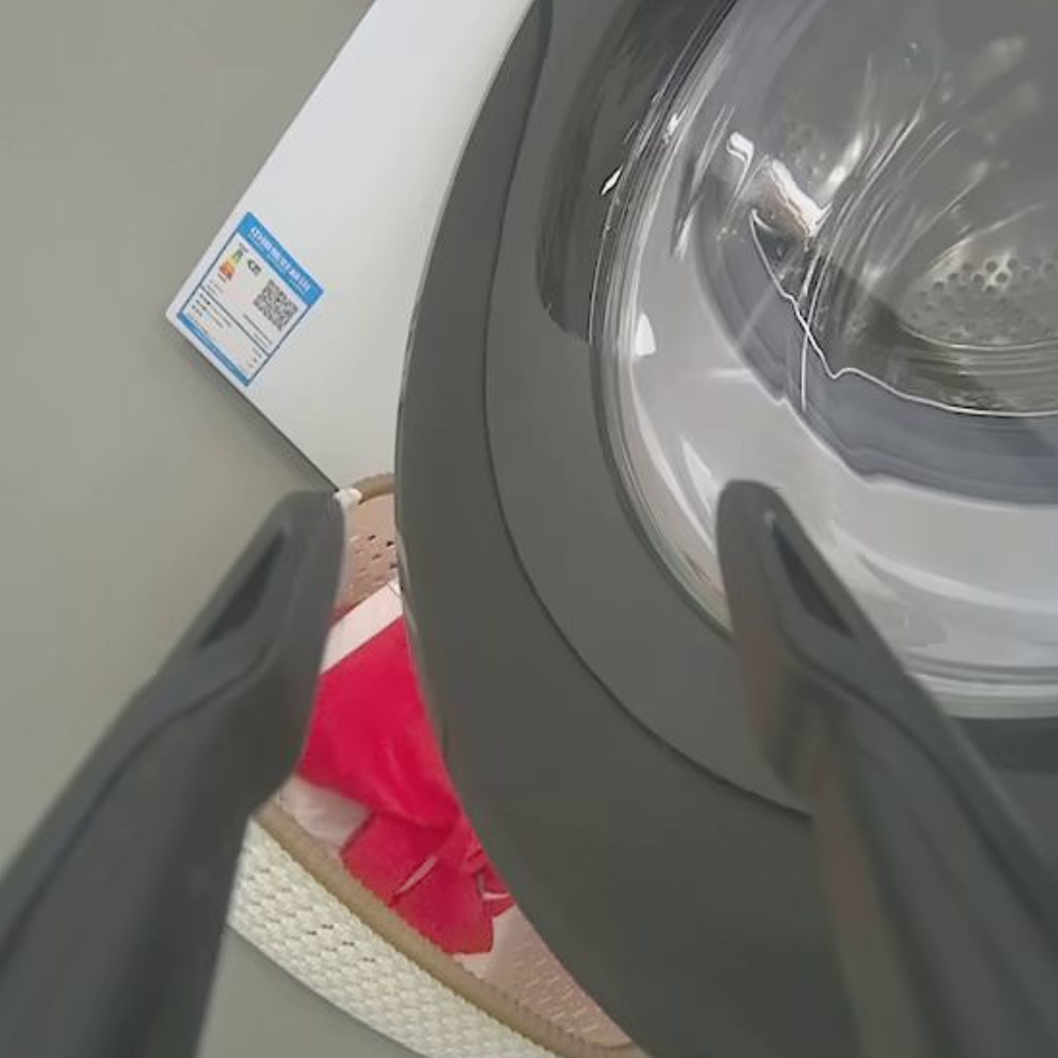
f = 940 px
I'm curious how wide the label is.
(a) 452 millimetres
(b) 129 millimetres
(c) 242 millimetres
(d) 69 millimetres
d
